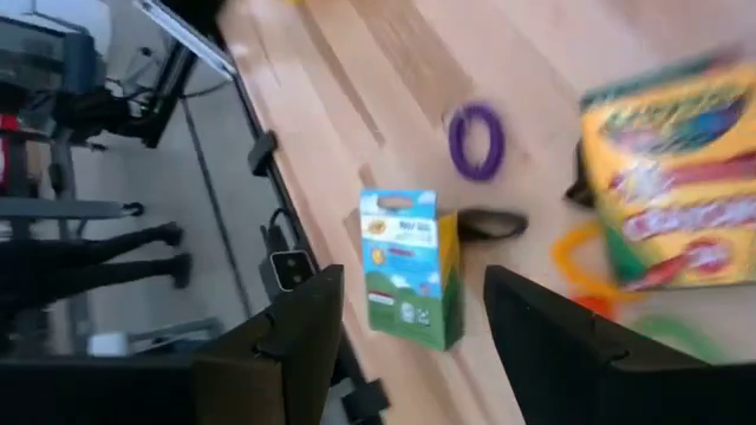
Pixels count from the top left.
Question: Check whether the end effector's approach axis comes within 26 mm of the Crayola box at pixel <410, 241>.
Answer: no

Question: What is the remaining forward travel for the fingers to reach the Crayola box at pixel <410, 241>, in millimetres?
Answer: ~147 mm

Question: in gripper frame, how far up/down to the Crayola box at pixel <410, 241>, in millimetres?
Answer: 55 mm down

